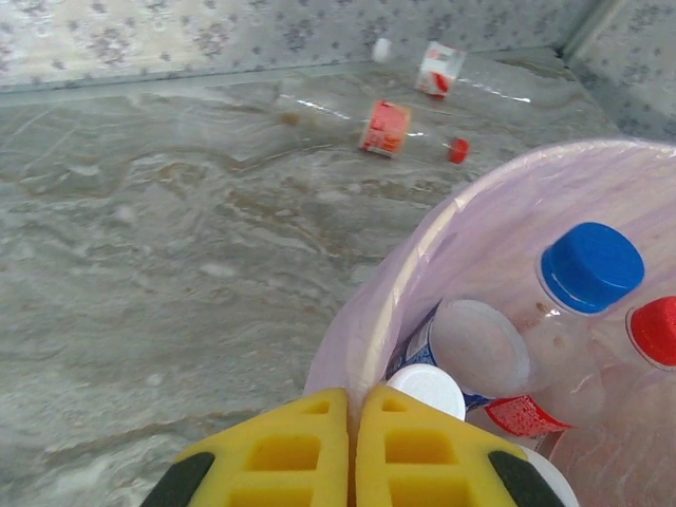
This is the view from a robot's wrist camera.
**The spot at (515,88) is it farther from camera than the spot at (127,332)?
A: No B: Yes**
B

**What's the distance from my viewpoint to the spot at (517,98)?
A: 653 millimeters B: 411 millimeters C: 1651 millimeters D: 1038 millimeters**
A

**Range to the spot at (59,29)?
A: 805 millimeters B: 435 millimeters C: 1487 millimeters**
B

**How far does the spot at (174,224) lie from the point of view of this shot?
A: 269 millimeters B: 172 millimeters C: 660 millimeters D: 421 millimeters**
D

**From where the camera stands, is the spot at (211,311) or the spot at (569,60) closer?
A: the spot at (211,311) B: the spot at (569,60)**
A

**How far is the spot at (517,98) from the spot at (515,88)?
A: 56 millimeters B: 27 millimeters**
B

